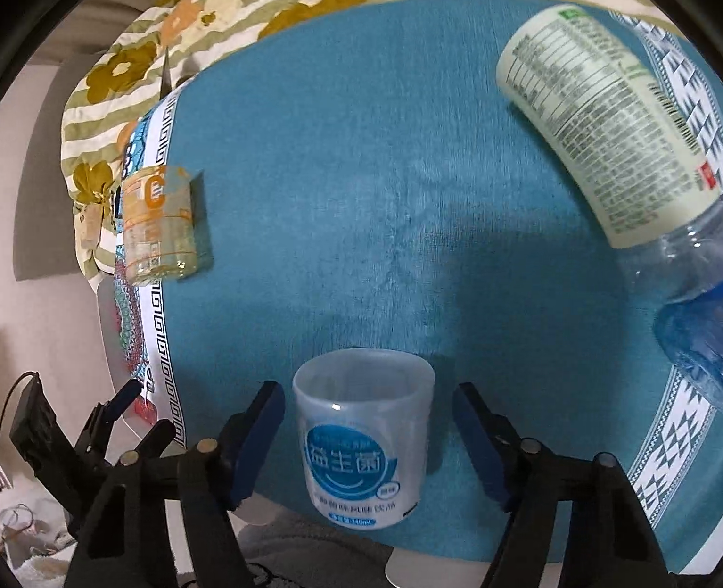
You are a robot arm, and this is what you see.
> So how far away from us is the spot at [420, 169] in this picture?
(a) 12.8 centimetres
(b) 111.8 centimetres
(c) 26.4 centimetres
(d) 54.3 centimetres
a
> From this vantage point, how far off is the spot at [580, 408]?
(a) 22.6 centimetres
(b) 10.3 centimetres
b
> For this image, determine the depth of the spot at [571, 180].
(a) 40.5 centimetres
(b) 19.7 centimetres
(c) 4.7 centimetres
(d) 9.6 centimetres
d
> From the camera, how far is the spot at [195, 323]?
(a) 46.5 centimetres
(b) 9.9 centimetres
(c) 4.5 centimetres
(d) 21.4 centimetres
d
> Camera-to-spot at [164, 128] range?
(a) 34.3 centimetres
(b) 54.8 centimetres
(c) 21.4 centimetres
c
> Is the spot at [194, 100] nearer than 50 centimetres to the camera or not?
(a) No
(b) Yes
b
> How distant is the spot at [195, 323] from the spot at [188, 372]?
(a) 5.6 centimetres
(b) 8.1 centimetres
a
> dist the spot at [420, 169] to the spot at [571, 180]?
(a) 2.3 centimetres
(b) 3.4 centimetres
(c) 7.2 centimetres
(d) 5.0 centimetres
c
